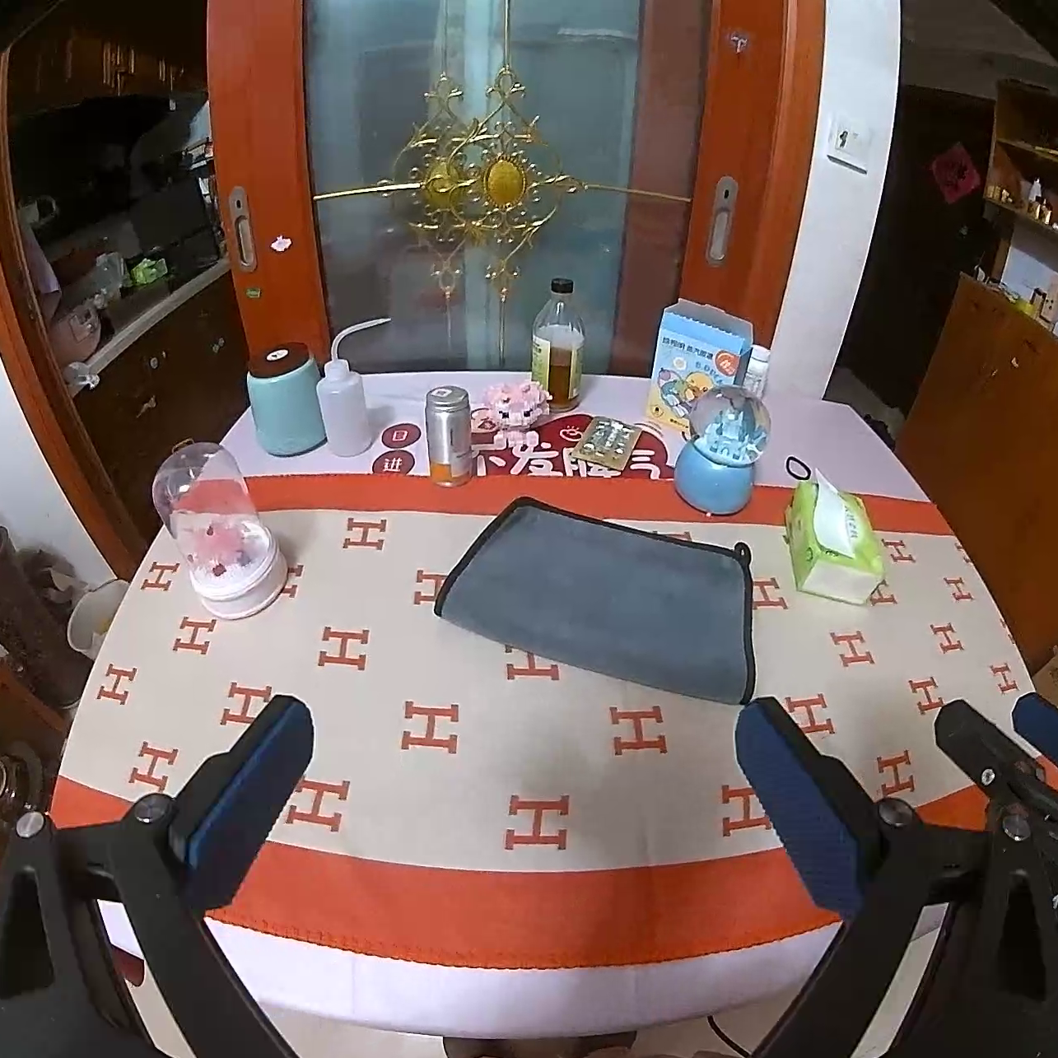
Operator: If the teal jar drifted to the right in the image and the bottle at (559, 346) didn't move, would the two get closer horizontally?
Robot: yes
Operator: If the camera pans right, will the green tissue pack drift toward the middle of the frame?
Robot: yes
